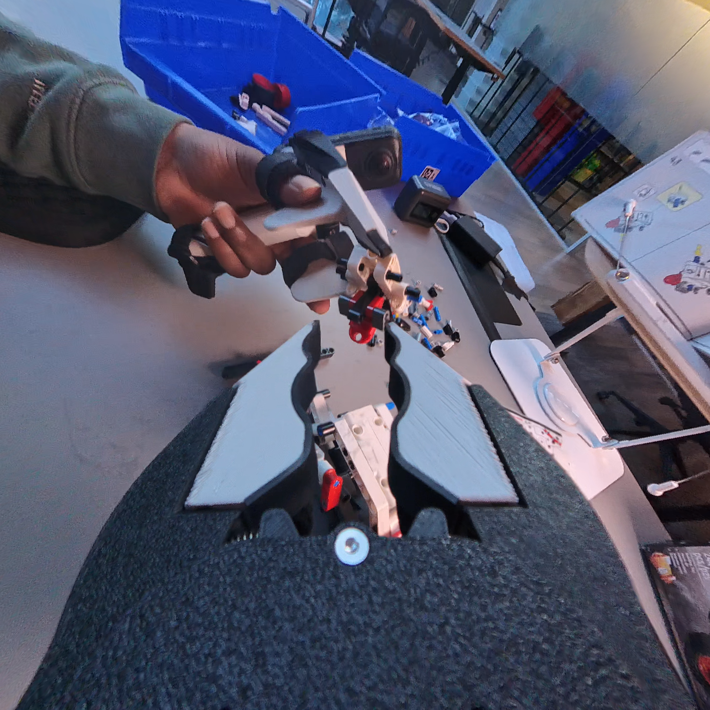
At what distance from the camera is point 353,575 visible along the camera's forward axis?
4.9 cm

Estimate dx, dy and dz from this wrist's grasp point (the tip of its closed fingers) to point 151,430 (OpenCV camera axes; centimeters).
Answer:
(-13.7, 6.5, 4.7)

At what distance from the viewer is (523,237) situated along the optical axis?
305.0cm

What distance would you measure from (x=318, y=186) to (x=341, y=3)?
2.756 m

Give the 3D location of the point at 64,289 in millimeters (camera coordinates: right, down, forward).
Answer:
(-213, -48, 219)

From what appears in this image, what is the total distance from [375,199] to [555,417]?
0.438 m

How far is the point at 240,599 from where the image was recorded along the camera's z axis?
0.045 metres

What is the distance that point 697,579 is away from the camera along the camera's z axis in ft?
1.017

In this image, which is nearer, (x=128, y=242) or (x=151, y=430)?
(x=151, y=430)

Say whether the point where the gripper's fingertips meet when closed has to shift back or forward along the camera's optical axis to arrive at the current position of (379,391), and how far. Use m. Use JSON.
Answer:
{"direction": "forward", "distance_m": 0.152}

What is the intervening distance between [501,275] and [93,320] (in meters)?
0.626

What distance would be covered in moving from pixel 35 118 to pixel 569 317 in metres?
2.807

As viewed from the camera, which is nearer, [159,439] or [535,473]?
[535,473]

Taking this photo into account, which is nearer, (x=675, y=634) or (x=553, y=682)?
(x=553, y=682)

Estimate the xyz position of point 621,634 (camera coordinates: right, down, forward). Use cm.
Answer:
(4.1, 4.3, 4.5)

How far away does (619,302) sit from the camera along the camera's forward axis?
0.337 m

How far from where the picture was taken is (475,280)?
1.731 ft

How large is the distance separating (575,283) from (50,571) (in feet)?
12.765

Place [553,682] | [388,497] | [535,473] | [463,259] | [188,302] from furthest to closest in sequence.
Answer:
[463,259], [188,302], [388,497], [535,473], [553,682]

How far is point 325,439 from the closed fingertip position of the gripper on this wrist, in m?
0.076

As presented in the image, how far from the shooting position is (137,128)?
0.199 m

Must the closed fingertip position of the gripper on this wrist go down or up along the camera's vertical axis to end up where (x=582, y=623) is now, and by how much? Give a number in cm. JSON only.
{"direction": "down", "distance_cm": 5.4}

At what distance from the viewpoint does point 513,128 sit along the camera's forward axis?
14.133 ft

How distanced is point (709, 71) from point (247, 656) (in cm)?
489.8

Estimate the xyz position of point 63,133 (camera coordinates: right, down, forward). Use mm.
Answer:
(-190, -144, 194)

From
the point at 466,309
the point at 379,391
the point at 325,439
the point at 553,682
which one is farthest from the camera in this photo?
the point at 466,309

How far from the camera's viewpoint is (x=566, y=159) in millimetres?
3827
